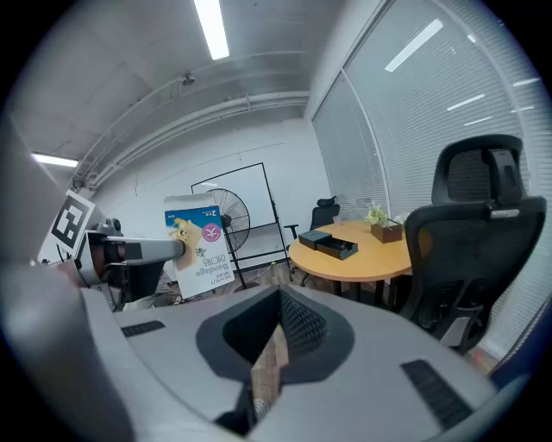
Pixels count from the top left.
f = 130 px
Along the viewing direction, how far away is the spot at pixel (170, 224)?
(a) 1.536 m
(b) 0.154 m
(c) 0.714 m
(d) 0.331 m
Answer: b
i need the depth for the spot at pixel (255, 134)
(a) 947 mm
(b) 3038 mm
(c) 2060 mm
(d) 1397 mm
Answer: c
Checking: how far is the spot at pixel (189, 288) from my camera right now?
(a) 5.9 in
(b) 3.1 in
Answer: a
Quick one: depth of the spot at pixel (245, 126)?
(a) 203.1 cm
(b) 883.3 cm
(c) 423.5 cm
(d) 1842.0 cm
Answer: a
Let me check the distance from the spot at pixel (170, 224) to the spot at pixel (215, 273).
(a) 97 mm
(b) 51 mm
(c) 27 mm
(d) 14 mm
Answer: a
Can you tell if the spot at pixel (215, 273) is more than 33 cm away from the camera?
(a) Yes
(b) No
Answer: b
